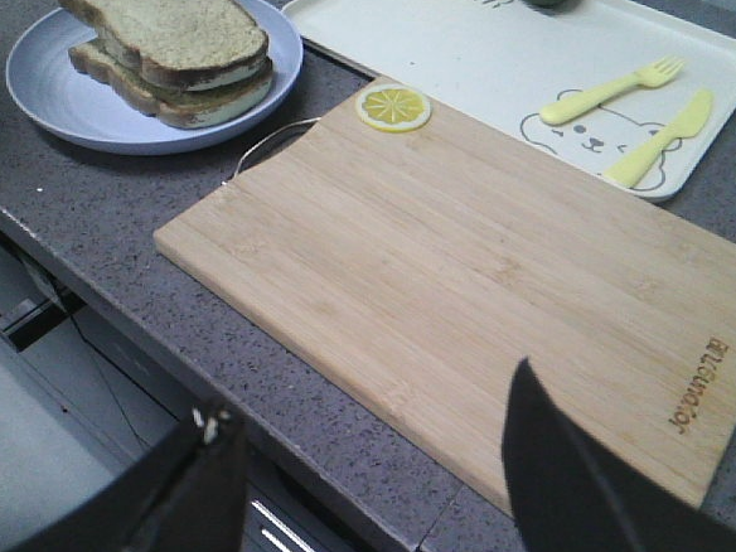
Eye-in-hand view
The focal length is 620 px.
Q1. I'm trying to figure out if the surface at [56, 261] or the surface at [598, 493] is closer to the camera. Which?
A1. the surface at [598, 493]

Q2. Do you have the sandwich in sight? (yes/no)
A2. yes

Q3. Where along the depth axis is the surface at [53, 441], counting from the camera?
A3. approximately 1153 millimetres

Q4. Does the gap between the lens and the tray at pixel [463, 57] exceed 800 millimetres? (yes/no)
A4. no

Q5. Can you tell how far the yellow fork is from the camera?
A5. approximately 520 millimetres

